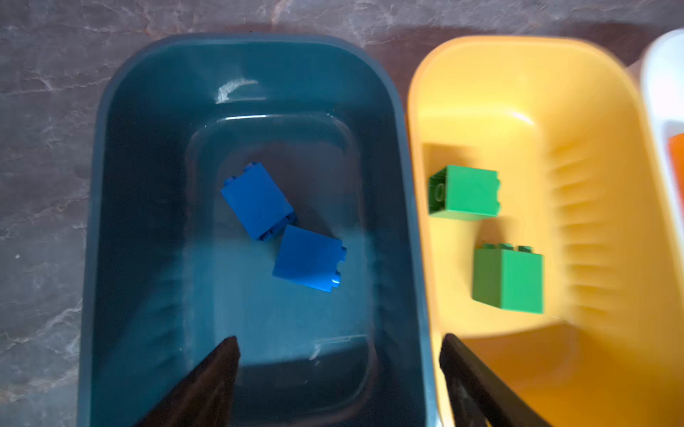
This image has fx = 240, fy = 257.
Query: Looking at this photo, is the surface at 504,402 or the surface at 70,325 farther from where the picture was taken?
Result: the surface at 70,325
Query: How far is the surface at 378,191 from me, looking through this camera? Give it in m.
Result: 0.174 m
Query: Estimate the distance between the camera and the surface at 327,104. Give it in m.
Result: 0.188 m
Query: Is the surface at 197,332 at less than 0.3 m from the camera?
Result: yes
